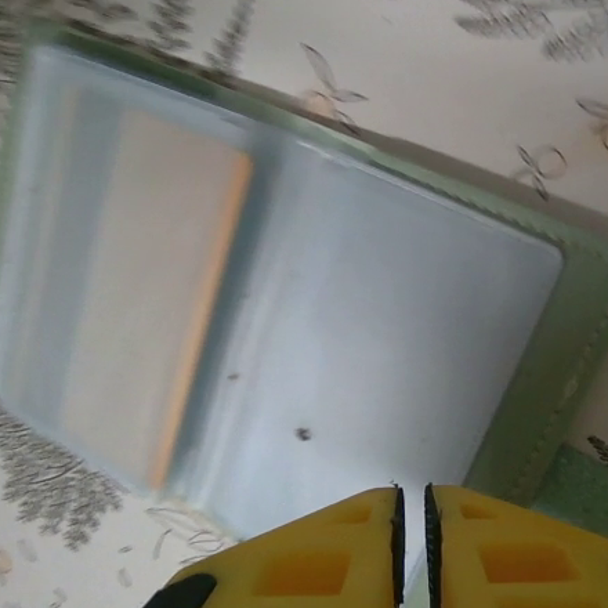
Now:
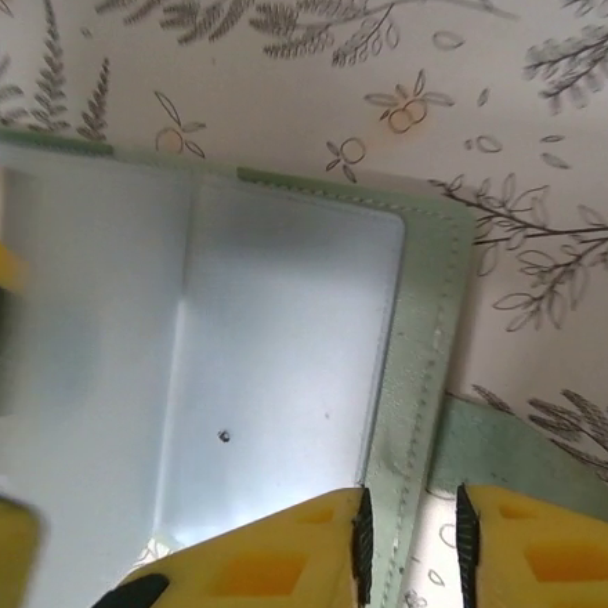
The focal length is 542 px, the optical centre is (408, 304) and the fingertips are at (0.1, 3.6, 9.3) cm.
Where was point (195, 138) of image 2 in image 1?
[349, 110]
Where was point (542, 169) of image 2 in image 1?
out of view
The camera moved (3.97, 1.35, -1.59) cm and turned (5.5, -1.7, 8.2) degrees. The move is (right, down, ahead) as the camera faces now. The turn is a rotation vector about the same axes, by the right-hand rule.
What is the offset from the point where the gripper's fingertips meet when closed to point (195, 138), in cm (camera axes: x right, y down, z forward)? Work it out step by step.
Same point in image 1: (349, 110)
Lens distortion: small
Without the rotation = (349, 110) rotated by (-5.5, 1.7, -8.2) degrees = (344, 176)
Parallax in x = 344 - 195 = 149 px
Pixels from centre = 344 - 408 = -64 px
Depth = (focal length · move right - pixels from centre · move ahead) / parallax = (542 · 3.97 - (-64) · (-1.59)) / 149 = (2151.74 - 101.76) / 149 = 2049.98 / 149 = 13.8 cm
Right of the camera = (x - centre x) · depth / focal length = (195 - 408) · 13.8 / 542 = -5.4 cm
Down from the camera = (y - centre y) · depth / focal length = (138 - 304) · 13.8 / 542 = -4.2 cm
Offset = (right, down, depth) - fingertips = (-5.4, -4.2, 13.8) - (0.1, 3.6, 9.3) = (-5.5, -7.8, 4.5) cm
Would closing now pinch that exact spot? no
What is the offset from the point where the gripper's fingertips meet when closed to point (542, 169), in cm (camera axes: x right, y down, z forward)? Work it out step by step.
Same point in image 1: out of view, so can't triangulate
Depth ≈ 10.9 cm
Right of the camera = (x - centre x) · depth / focal length = (542 - 408) · 10.9 / 542 = 2.7 cm
Down from the camera = (y - centre y) · depth / focal length = (169 - 304) · 10.9 / 542 = -2.7 cm
Offset = (right, down, depth) - fingertips = (2.7, -2.7, 10.9) - (0.1, 3.6, 9.3) = (2.6, -6.3, 1.6) cm
Would closing now pinch that exact spot? no
